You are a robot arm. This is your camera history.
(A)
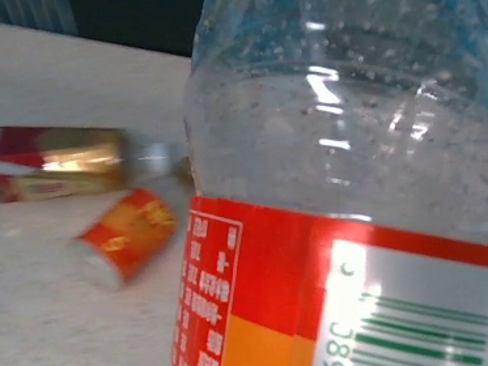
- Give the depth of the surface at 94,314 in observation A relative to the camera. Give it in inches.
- 18.4 in
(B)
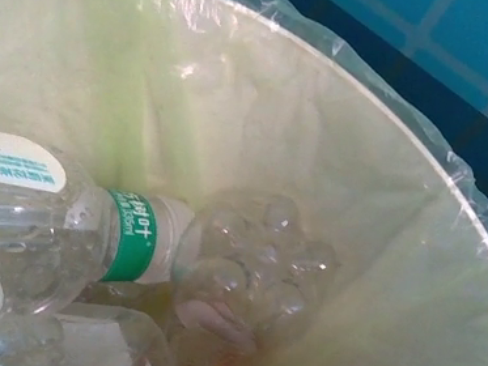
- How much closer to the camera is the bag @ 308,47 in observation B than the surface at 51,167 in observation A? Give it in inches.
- 13.5 in
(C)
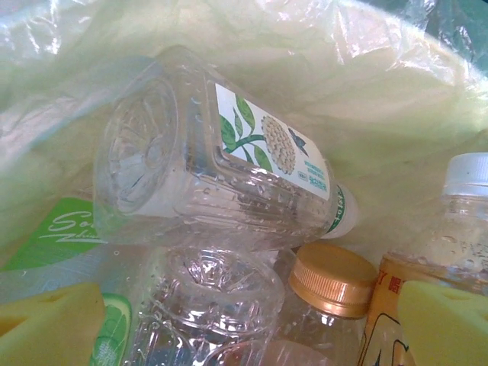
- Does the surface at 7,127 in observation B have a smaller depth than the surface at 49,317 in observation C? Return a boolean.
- false
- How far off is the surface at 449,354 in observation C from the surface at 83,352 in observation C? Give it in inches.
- 3.8 in
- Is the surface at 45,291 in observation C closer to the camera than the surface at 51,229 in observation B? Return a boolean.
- true
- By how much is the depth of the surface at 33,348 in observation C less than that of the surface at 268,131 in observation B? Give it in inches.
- 4.8 in
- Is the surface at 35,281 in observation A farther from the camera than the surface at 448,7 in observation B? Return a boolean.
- true
